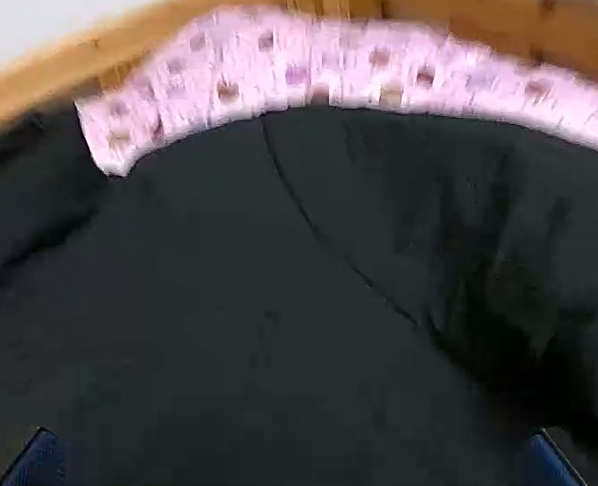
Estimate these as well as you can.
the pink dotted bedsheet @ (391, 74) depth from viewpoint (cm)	35.6
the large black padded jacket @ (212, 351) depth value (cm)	21.1
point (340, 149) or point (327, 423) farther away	point (340, 149)
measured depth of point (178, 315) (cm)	22.8
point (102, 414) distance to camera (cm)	18.9
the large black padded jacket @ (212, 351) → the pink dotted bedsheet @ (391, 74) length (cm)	23.3
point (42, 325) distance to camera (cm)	23.5
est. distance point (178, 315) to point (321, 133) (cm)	11.6
